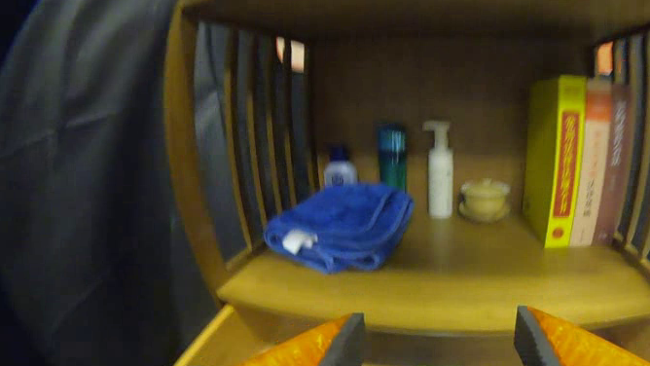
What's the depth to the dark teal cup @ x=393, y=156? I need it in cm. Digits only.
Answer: 62.2
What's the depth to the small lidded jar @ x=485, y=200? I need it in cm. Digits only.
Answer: 53.5
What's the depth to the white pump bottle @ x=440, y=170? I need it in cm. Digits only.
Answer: 59.2
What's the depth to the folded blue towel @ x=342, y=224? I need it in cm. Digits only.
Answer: 48.5
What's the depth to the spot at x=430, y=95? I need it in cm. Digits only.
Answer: 59.9
